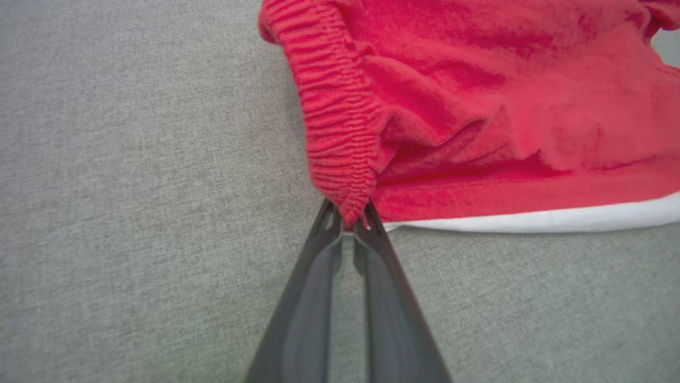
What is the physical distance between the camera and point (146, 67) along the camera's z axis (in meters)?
0.135

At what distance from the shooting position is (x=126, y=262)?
3.81 inches

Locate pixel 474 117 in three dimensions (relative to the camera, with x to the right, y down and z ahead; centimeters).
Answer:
(5.8, -2.8, 11.2)

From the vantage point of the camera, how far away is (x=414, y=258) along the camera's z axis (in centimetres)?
11.1

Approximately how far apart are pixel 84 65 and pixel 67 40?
3.0 centimetres

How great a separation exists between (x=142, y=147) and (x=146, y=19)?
9.6cm

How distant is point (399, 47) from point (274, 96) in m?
0.070

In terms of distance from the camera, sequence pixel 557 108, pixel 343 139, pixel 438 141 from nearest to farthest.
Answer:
pixel 343 139
pixel 438 141
pixel 557 108

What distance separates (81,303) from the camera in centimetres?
9.0

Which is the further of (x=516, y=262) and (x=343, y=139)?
(x=516, y=262)

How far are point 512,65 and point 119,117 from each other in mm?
213

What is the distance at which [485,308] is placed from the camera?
4.24 inches

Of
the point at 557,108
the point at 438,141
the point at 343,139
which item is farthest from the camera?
the point at 557,108

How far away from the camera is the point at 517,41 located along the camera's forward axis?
0.149 meters

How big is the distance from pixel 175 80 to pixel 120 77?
0.029 m

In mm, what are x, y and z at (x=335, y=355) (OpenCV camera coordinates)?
(-2, 64, 95)

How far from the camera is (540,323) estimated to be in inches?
4.28

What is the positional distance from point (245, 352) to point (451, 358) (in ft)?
0.258

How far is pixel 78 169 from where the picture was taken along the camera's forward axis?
10.9 cm

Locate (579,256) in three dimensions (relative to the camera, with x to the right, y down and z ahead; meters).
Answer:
(0.116, 0.036, 0.121)

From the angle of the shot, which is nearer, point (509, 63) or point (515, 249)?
point (515, 249)

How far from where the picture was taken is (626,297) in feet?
0.388

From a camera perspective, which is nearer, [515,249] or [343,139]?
[343,139]
